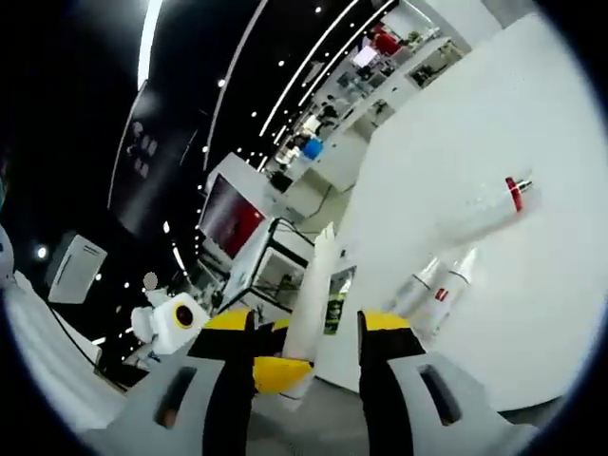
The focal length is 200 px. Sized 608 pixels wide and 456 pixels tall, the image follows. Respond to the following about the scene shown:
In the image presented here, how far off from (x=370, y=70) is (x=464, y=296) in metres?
5.01

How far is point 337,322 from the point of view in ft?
1.15

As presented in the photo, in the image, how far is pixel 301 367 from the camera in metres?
0.11

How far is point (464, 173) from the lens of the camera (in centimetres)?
28.2

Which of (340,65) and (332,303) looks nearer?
(332,303)

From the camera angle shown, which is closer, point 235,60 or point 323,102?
point 235,60

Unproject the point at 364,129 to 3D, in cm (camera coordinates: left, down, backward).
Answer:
(-97.8, -159.8, -301.5)

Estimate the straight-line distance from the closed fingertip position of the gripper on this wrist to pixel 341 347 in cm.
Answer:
23.6

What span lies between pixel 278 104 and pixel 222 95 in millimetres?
2127

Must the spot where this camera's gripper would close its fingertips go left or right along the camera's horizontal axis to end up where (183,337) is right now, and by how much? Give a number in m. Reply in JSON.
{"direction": "left", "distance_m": 0.135}

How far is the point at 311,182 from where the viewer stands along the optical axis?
3936mm

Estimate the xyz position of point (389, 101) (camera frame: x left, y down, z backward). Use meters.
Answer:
(-0.957, -1.411, -1.836)

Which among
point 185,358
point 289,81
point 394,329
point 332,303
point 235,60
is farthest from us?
point 289,81

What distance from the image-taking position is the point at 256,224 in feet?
2.09

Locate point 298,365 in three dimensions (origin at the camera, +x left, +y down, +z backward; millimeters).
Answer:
(5, 93, -110)

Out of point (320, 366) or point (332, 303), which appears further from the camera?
point (332, 303)

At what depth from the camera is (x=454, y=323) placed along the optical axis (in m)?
0.17

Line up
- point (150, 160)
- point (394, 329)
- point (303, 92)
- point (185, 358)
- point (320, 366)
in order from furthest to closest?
1. point (303, 92)
2. point (150, 160)
3. point (320, 366)
4. point (394, 329)
5. point (185, 358)

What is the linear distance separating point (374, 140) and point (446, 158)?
25.41 inches

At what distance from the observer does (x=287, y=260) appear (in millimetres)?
2010

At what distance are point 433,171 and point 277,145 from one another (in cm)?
503.5

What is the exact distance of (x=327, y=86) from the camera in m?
4.70

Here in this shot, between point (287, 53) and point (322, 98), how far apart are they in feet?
6.47

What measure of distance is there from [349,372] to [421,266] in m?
0.20

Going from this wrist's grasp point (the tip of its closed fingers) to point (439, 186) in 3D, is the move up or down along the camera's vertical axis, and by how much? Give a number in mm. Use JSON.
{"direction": "up", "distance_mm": 131}

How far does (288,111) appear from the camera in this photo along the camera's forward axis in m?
4.63

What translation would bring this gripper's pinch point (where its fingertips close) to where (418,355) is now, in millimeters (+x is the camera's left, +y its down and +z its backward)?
(-33, -4, 71)
